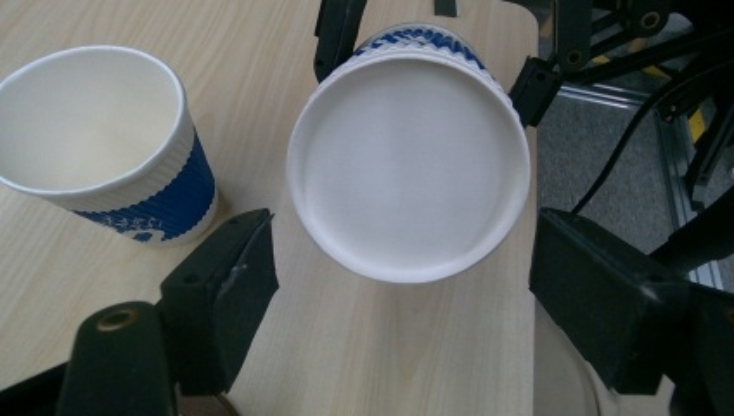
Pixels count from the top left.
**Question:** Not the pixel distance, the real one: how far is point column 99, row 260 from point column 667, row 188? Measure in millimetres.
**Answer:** 1302

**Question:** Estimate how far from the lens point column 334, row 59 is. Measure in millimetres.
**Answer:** 151

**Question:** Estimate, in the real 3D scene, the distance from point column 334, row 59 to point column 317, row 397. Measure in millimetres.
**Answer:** 168

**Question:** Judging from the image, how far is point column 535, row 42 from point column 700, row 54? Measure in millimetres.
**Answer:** 1051

